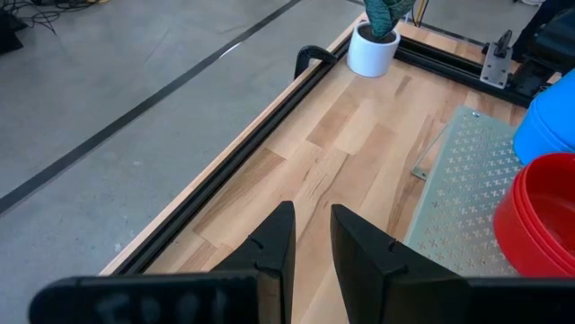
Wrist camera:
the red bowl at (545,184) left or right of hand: right
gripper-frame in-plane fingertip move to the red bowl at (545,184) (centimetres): right 21.7, down 4.8
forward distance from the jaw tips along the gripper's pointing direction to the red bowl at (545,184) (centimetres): 13.9
